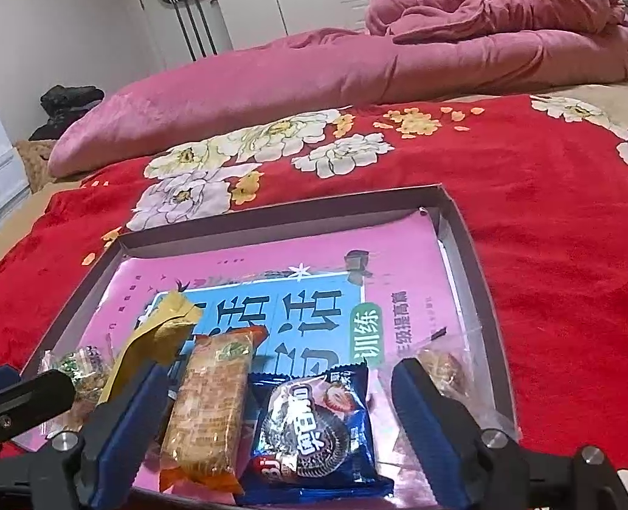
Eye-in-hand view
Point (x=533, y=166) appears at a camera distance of 293 mm.
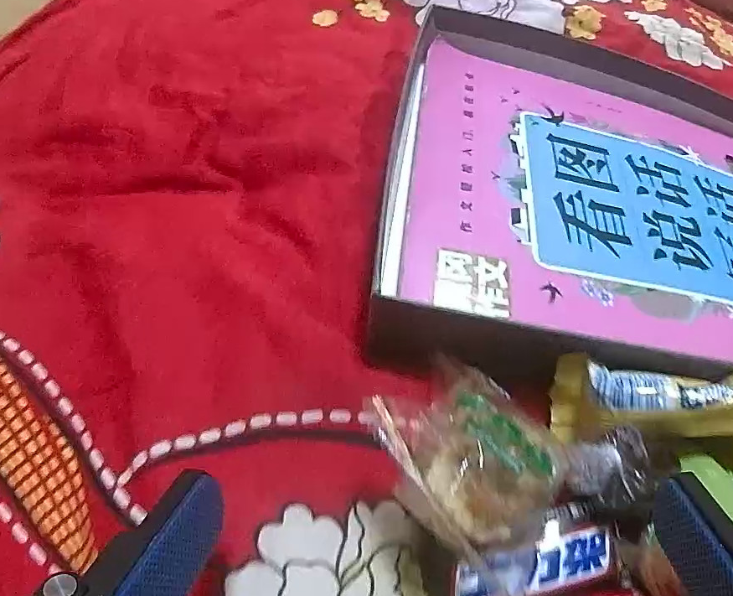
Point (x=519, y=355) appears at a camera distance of 171 mm.
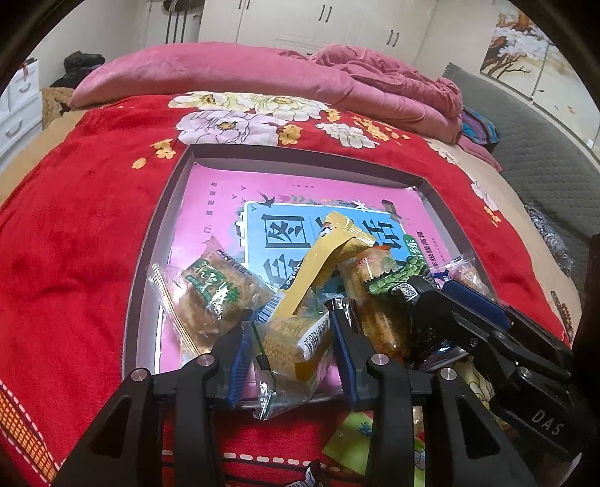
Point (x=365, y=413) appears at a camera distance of 115 mm.
